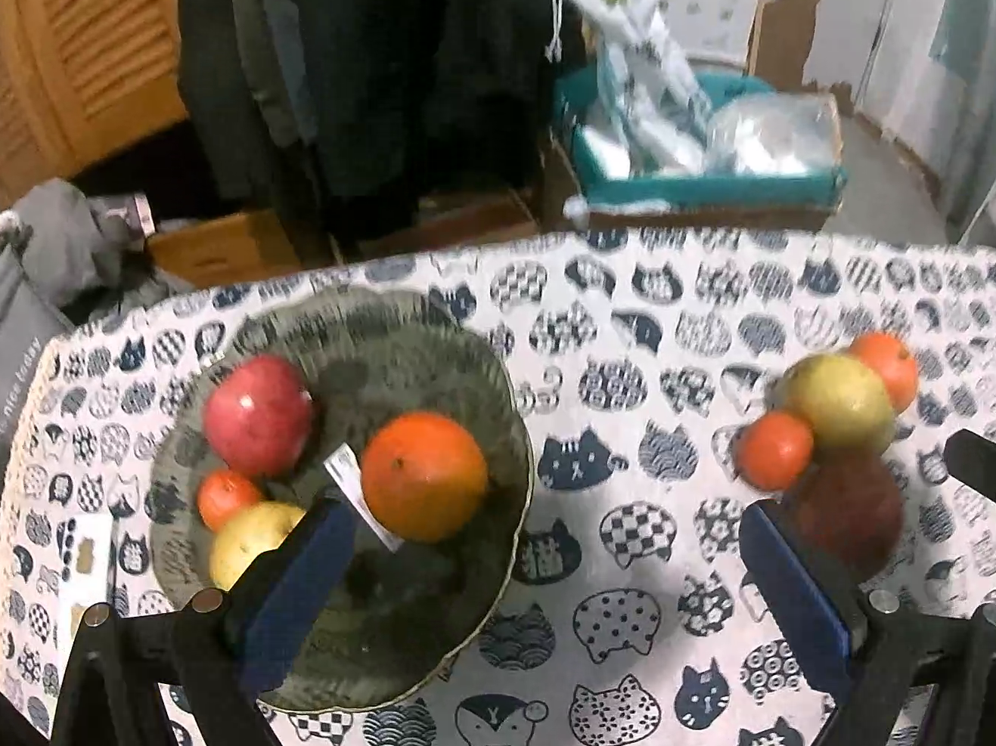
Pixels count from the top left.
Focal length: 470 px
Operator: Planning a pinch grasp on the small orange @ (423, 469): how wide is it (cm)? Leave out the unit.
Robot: 6.1
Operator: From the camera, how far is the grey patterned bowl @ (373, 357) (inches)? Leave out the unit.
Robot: 11.9
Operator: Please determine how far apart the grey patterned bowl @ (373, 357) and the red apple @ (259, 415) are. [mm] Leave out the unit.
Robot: 99
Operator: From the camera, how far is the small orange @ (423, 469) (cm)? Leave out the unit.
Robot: 20.4
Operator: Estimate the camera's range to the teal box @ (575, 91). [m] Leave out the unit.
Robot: 0.546
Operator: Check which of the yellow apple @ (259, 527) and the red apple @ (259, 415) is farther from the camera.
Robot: red apple
